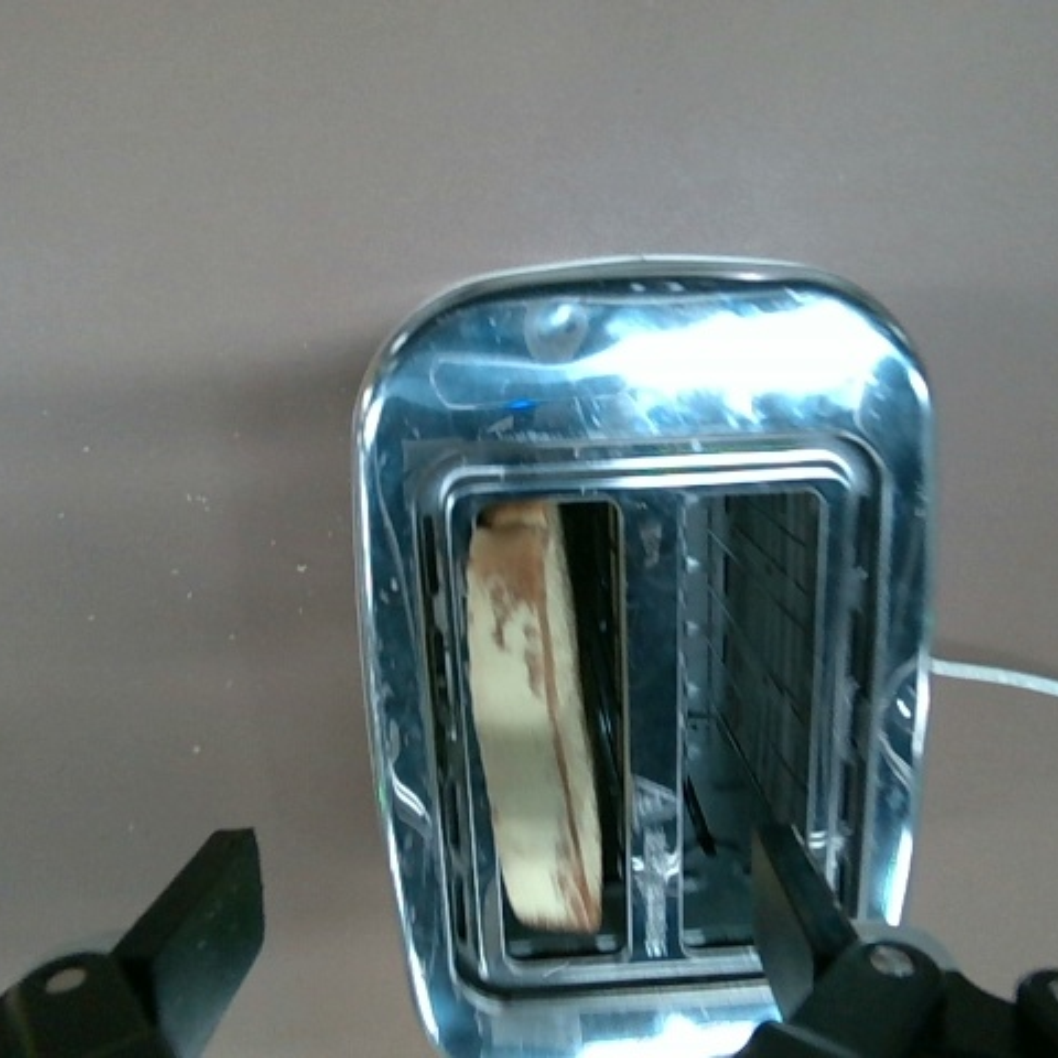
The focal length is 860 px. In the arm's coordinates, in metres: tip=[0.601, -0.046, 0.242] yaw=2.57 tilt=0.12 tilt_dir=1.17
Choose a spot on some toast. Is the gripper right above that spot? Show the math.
Toast: pixel (525, 730)
Going straight down, the gripper lands at: (514, 712)
Error right in the image ≈ 0.002 m
Error up in the image ≈ -0.006 m
Image right, in the arm's axes = (cos(yaw), sin(yaw)) = (cos(2.57), sin(2.57)) = (-0.841, 0.541)
Image up, in the arm's axes = (-sin(yaw), cos(yaw)) = (-0.541, -0.841)
Move = error right * image right + error up * image up = 0.002 * (-0.841, 0.541) + (-0.006) * (-0.541, -0.841) = (0.002, 0.006) m
New position = tip + move = (0.601, -0.046) + (0.002, 0.006) = (0.603, -0.040) m
Length of the move = sqrt(0.002^2 + 0.006^2) = 0.006 m
Lined up (within 0.02 m)? 0.006 < 0.02, so yes
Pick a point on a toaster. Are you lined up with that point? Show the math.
Toaster: pixel (867, 554)
Going straight down, the gripper lands at: (514, 712)
Error right in the image ≈ 0.092 m
Error up in the image ≈ 0.039 m
Image right, in the arm's axes = (cos(yaw), sin(yaw)) = (cos(2.57), sin(2.57)) = (-0.841, 0.541)
Image up, in the arm's axes = (-sin(yaw), cos(yaw)) = (-0.541, -0.841)
Move = error right * image right + error up * image up = 0.092 * (-0.841, 0.541) + 0.039 * (-0.541, -0.841) = (-0.098, 0.017) m
New position = tip + move = (0.601, -0.046) + (-0.098, 0.017) = (0.503, -0.029) m
Length of the move = sqrt((-0.098)^2 + 0.017^2) = 0.099 m
Lined up (within 0.02 m)? 0.099 >= 0.02, so no
